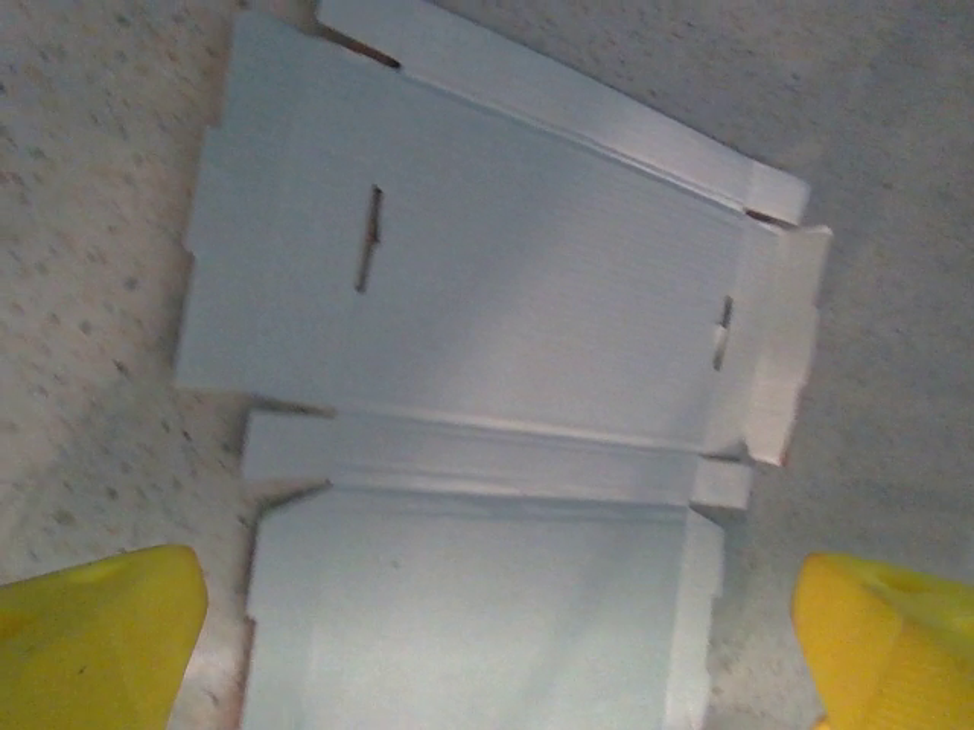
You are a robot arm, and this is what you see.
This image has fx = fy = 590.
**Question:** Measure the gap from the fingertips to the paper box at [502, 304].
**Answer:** 170 millimeters.

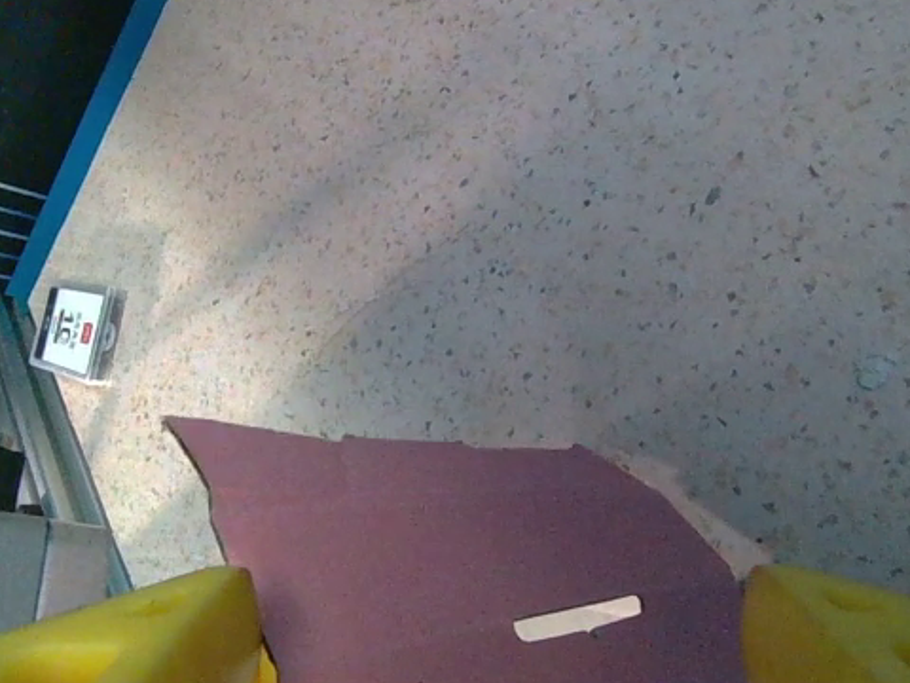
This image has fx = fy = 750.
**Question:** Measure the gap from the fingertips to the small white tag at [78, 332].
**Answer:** 409 millimeters.

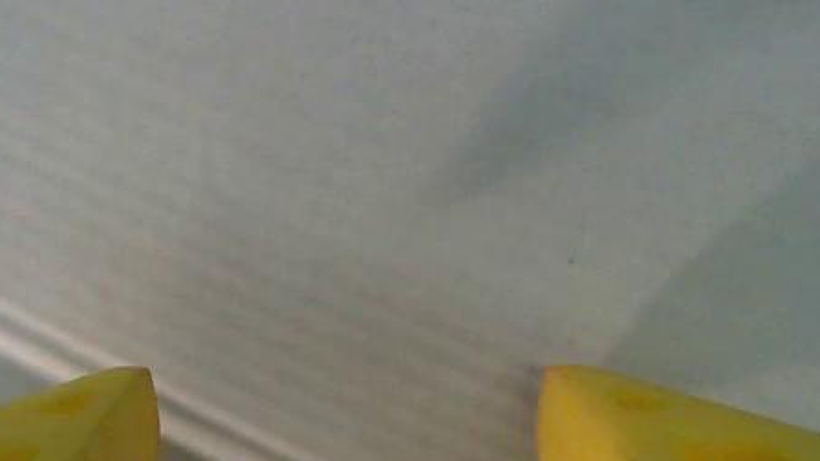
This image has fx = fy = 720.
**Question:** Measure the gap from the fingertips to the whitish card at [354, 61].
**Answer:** 46 millimeters.

